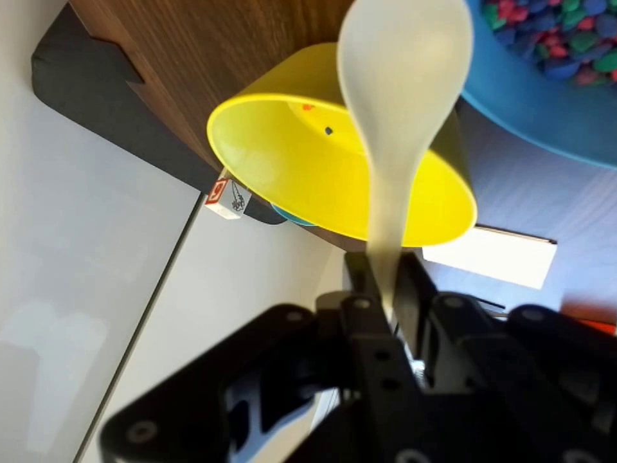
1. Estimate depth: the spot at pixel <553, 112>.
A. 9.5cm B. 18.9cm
B
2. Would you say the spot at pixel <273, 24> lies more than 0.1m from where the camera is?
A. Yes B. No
A
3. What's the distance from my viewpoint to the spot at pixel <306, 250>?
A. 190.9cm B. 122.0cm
A
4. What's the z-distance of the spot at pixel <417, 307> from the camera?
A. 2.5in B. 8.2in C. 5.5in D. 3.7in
C
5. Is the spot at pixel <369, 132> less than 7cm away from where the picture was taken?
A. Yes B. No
B
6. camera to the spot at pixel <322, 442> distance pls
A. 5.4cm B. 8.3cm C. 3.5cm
B
